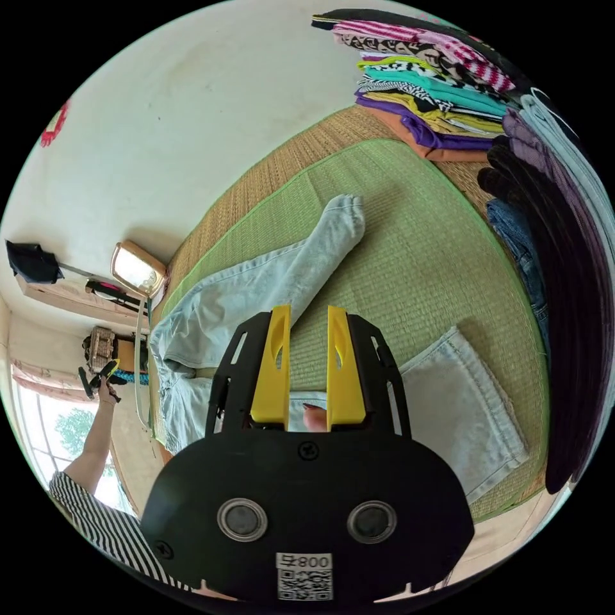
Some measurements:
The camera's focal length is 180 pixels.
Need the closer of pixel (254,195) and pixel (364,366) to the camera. Pixel (364,366) sits closer.
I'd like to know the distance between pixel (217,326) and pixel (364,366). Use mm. Looks like 313 millimetres.
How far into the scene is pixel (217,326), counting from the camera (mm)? About 315 millimetres.
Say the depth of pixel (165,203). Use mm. It's 412 millimetres away.
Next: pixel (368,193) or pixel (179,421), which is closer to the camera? Looks like pixel (368,193).
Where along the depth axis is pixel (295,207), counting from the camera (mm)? Maybe 271 millimetres.
